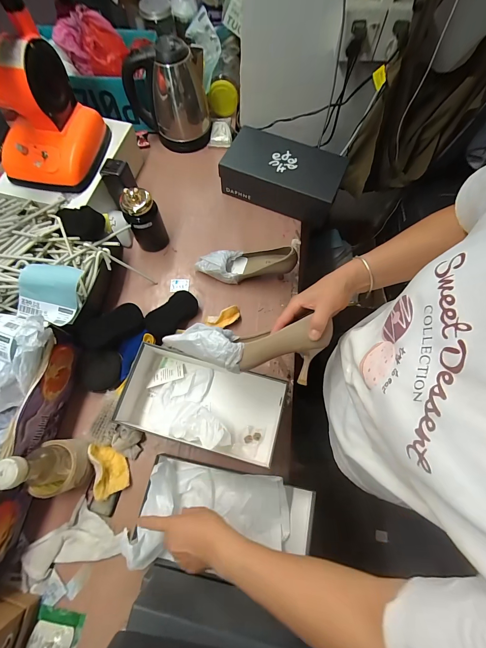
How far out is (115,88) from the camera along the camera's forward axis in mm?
748

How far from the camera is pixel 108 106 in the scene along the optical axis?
80.3 cm

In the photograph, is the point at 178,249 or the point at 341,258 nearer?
the point at 178,249

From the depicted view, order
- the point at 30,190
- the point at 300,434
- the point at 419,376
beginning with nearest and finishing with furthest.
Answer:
1. the point at 419,376
2. the point at 30,190
3. the point at 300,434

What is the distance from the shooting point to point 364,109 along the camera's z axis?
2.469 ft

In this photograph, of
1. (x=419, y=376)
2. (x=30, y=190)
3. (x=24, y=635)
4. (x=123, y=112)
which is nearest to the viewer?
(x=419, y=376)

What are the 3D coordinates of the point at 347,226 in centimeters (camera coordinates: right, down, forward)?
(42.2, -39.4, 116.6)

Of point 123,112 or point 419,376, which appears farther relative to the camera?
point 123,112

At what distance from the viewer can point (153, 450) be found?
22.75 inches

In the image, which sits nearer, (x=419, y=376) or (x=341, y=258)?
(x=419, y=376)

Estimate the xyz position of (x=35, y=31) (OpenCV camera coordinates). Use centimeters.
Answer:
(-37.6, -53.0, 52.0)

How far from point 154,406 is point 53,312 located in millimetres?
275

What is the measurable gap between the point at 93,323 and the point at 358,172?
31.24 inches

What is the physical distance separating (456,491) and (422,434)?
1.70 inches

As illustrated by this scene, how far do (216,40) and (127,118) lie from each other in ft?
1.122

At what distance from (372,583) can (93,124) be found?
3.202 feet

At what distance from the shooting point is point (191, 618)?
1.166ft

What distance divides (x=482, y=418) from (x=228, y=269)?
1.903ft

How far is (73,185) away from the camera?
2.088 ft

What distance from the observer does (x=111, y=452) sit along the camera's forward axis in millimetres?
566

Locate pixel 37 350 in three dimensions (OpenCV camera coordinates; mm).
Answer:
(-335, 43, 470)

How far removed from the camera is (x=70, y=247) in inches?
23.81

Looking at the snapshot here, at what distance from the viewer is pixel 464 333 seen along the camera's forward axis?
235 mm
